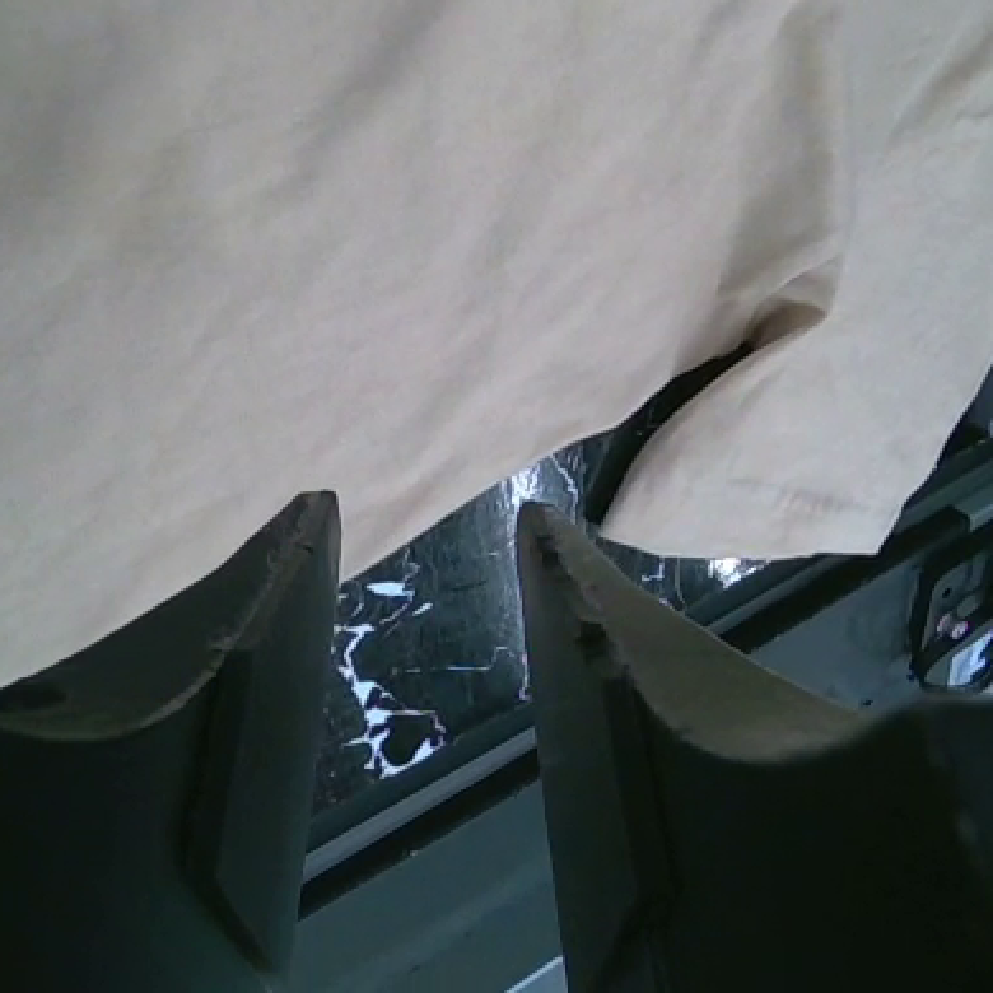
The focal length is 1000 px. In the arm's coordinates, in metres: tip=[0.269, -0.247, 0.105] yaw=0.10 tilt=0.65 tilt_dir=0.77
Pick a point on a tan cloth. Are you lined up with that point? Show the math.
Tan cloth: at (138, 159)
Spot straight below the gripper: (219, 311)
Gap right in the image: about -0.014 m
Gap up in the image: about 0.037 m
Image right, in the arm's axes = (cos(yaw), sin(yaw)) = (cos(0.10), sin(0.10)) = (0.995, 0.100)
Image up, in the arm's axes = (-sin(yaw), cos(yaw)) = (-0.100, 0.995)
Move = gap right * image right + gap up * image up = -0.014 * (0.995, 0.100) + 0.037 * (-0.100, 0.995) = (-0.018, 0.035) m
Goal = tip + move = (0.269, -0.247) + (-0.018, 0.035) = (0.251, -0.212) m
Distance to move = sqrt((-0.018)^2 + 0.035^2) = 0.039 m
Lined up (within 0.02 m)? 0.039 >= 0.02, so no
